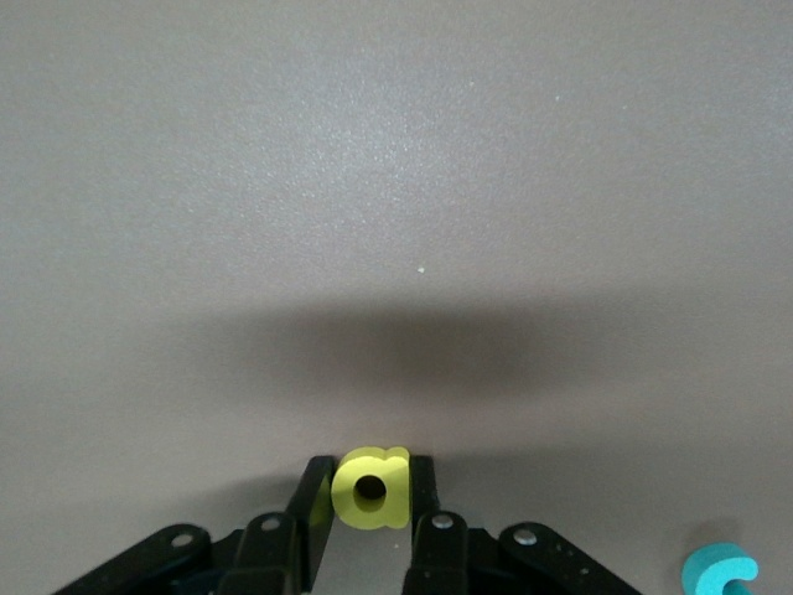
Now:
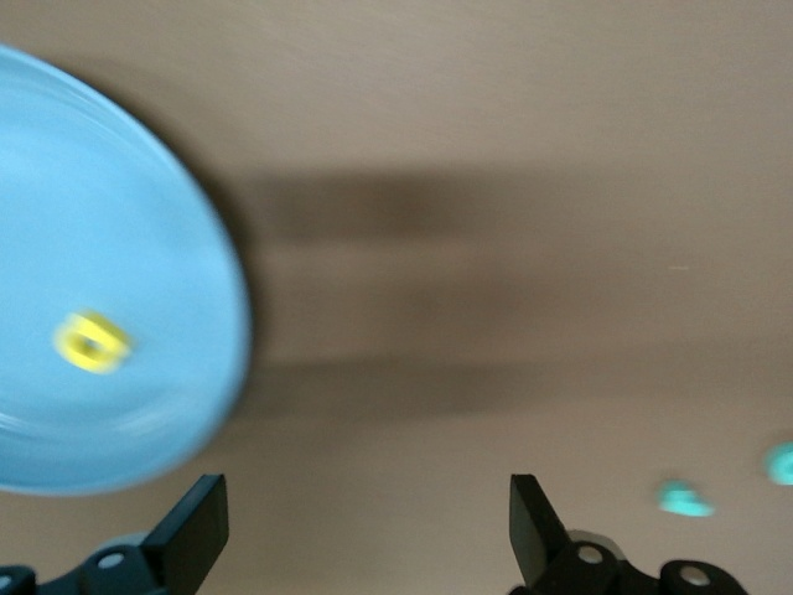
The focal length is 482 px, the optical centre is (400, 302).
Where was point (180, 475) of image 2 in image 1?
out of view
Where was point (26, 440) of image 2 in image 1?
out of view
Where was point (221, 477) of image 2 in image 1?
on the gripper
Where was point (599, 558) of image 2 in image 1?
on the gripper
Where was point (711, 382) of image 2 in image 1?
[529, 461]
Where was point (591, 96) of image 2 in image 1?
[205, 40]
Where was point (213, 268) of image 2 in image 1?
out of view
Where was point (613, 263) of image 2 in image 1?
[307, 279]
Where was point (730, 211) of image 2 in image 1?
[463, 182]
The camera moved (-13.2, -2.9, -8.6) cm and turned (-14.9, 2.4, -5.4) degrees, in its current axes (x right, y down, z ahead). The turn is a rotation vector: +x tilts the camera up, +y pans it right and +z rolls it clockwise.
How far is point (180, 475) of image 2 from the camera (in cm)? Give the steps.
In image 1: out of view, so can't triangulate
Depth by eye ≈ 26.0 cm
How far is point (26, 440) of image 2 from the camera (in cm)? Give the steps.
In image 1: out of view, so can't triangulate
Depth by eye ≈ 23.7 cm
